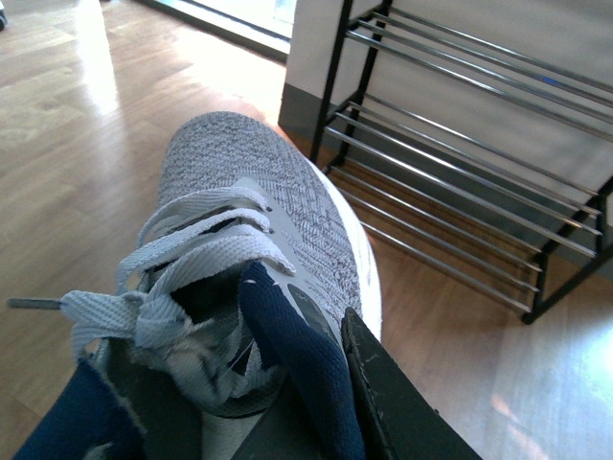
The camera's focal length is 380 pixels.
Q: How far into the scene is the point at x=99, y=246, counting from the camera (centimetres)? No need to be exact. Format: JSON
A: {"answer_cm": 71}
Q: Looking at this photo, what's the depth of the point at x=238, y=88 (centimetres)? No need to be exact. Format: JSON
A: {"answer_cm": 119}
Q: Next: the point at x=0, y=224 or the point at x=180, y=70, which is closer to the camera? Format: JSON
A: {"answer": "point at x=0, y=224"}
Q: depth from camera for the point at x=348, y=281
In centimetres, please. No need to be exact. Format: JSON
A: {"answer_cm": 14}
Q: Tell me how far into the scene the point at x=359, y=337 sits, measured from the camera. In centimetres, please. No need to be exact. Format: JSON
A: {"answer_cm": 8}
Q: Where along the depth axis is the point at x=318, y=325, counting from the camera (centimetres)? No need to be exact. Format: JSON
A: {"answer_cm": 8}
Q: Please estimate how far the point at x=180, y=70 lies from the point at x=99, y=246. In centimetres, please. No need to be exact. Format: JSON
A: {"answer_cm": 74}
